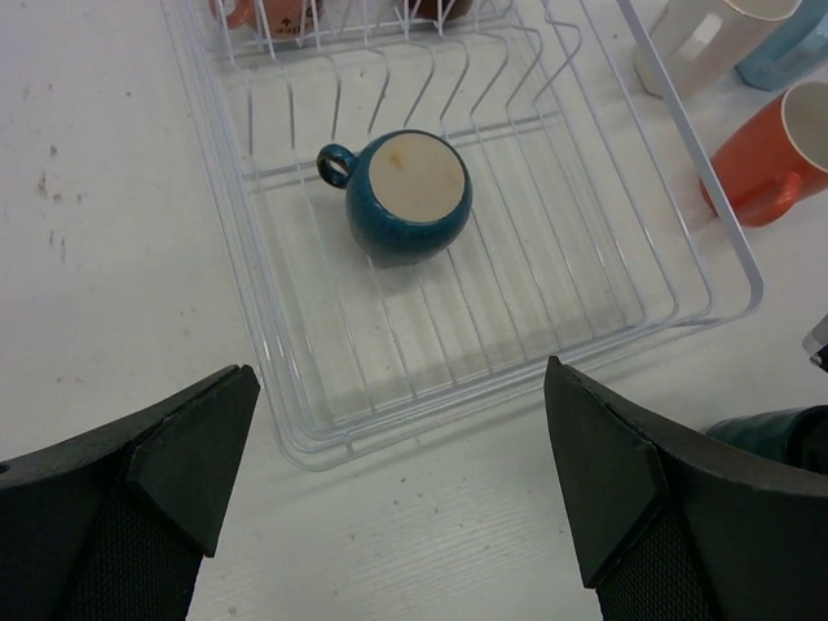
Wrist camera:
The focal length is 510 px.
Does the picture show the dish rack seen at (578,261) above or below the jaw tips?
above
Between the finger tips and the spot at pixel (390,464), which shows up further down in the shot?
the spot at pixel (390,464)
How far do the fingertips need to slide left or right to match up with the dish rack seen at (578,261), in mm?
141 mm right
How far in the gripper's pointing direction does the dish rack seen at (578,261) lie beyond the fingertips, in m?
0.234 m
